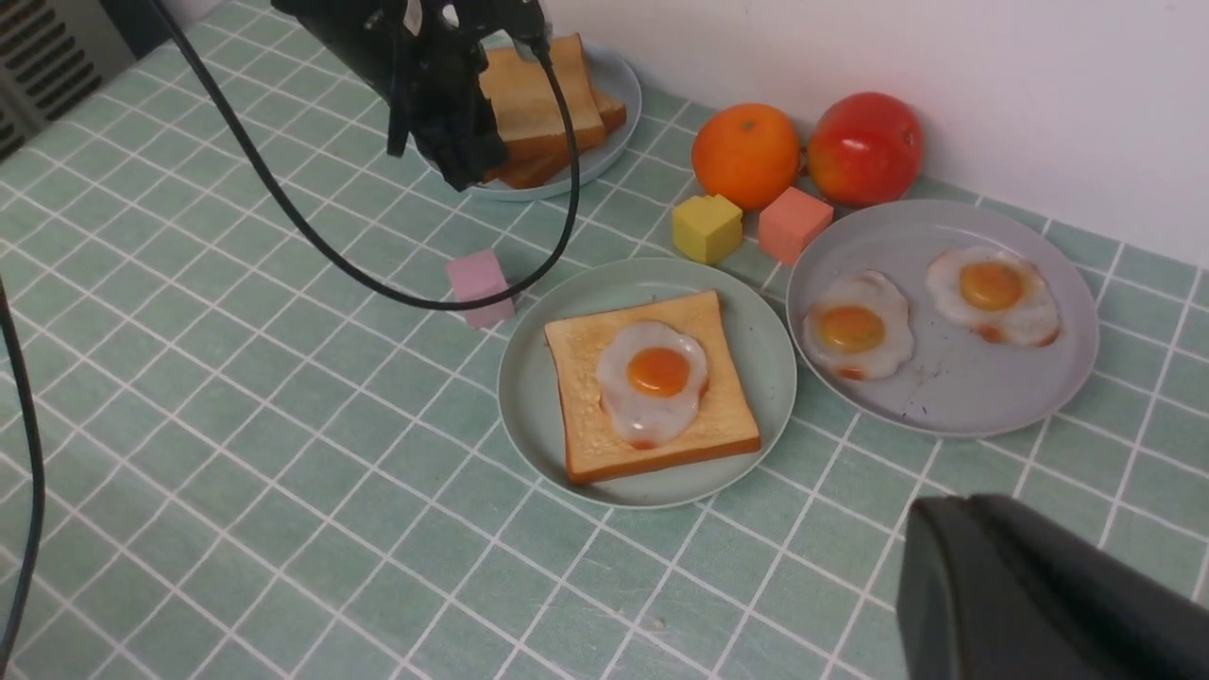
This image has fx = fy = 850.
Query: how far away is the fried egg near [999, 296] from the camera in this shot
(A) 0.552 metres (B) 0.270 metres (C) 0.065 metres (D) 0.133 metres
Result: A
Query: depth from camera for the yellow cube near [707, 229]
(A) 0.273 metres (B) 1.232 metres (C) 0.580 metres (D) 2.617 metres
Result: C
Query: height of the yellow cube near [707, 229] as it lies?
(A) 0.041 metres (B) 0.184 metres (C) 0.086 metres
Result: A
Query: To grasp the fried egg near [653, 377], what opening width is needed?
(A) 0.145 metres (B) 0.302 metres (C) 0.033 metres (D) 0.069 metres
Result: D
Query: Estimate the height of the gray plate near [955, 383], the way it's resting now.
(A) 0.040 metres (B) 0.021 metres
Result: B
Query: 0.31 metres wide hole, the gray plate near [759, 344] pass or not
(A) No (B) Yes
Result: B
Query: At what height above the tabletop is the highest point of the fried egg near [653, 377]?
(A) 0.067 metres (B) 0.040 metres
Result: B
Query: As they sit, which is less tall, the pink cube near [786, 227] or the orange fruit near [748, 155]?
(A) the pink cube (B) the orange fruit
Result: A
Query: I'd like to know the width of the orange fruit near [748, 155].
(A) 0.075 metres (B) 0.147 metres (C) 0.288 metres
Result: A
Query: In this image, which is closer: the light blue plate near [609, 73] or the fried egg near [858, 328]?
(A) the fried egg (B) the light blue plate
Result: A
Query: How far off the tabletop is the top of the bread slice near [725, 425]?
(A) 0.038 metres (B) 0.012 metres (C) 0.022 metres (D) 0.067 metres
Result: A
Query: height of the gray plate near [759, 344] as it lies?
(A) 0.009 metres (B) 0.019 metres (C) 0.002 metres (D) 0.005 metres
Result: B
